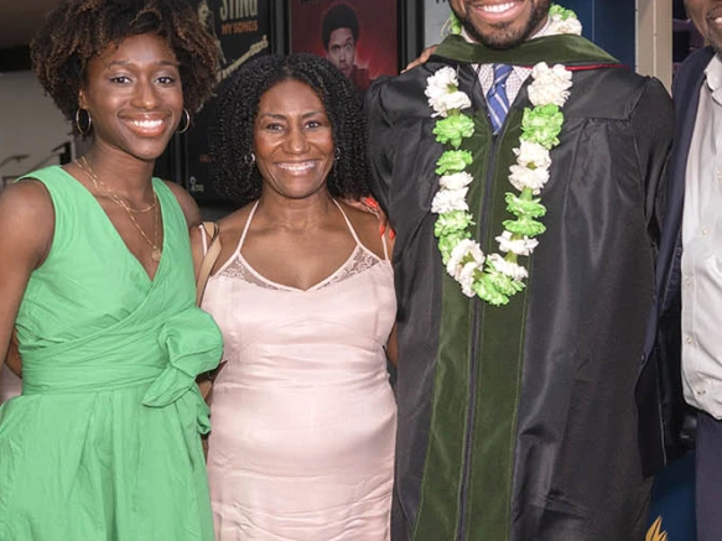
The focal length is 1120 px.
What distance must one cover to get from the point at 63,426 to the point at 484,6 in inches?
42.7

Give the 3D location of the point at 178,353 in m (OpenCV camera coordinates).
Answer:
(-0.33, 0.15, 2.11)

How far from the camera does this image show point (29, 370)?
212cm

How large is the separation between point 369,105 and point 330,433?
2.22 ft

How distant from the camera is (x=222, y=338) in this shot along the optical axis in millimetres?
2206

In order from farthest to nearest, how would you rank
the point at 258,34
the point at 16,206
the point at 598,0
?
the point at 258,34
the point at 598,0
the point at 16,206

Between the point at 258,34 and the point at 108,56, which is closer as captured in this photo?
the point at 108,56

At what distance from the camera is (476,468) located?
6.62ft

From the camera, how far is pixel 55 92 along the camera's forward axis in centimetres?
224

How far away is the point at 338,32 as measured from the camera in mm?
4463

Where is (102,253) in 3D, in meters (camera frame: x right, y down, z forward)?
(-0.47, -0.03, 2.07)

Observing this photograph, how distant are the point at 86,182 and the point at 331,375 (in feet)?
1.94

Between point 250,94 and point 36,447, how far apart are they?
0.83m

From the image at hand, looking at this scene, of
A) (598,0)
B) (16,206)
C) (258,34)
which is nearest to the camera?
(16,206)

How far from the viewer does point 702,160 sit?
2034 mm

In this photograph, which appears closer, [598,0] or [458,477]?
[458,477]

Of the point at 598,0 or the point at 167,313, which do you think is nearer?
the point at 167,313

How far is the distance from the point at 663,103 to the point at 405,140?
1.65 ft

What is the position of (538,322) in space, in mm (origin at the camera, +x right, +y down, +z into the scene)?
(321, 94, 2010)

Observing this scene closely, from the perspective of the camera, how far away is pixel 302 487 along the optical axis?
7.11ft

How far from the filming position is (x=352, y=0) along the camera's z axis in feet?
14.2

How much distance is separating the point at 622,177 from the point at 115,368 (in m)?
0.99

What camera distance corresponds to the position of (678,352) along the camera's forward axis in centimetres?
209
